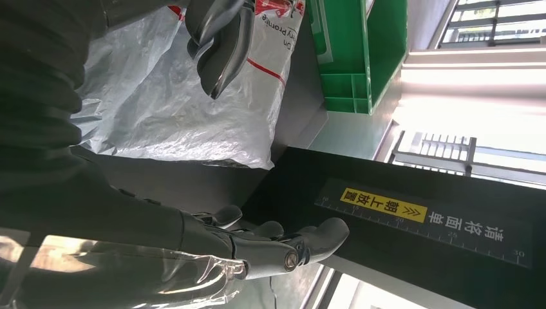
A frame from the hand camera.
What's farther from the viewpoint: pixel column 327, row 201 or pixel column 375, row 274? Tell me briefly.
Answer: Looks like pixel column 327, row 201.
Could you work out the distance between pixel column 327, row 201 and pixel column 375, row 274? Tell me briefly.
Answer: Around 10 centimetres, point to point.
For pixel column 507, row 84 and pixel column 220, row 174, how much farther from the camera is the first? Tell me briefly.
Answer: I'd say 267 centimetres.
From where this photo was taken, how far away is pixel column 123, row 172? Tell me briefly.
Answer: Maybe 23 centimetres.
